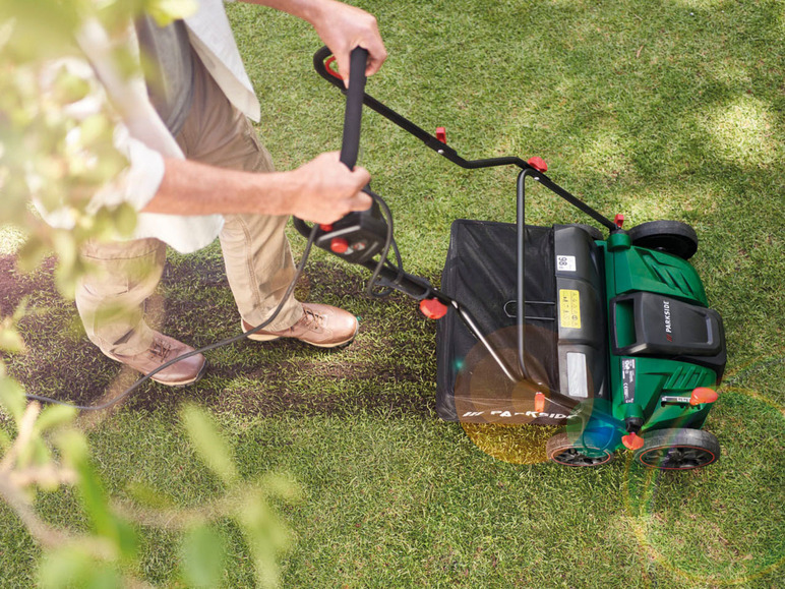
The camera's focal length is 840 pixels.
Prompt: I'd like to know which is nearer the camera: the lawn scarifier or the foam handle grip at pixel column 354, row 107.
Response: foam handle grip

Prompt: I'd like to know which is nearer the camera: the beige trousers or the brown leather shoe at pixel column 315, row 328.
Response: beige trousers

Prompt: Estimate the true distance between the black collection bag at pixel column 495, row 321 and the lawn scarifier at pixel column 553, row 313. I need it in metres. Just the number.
Response: 0.14

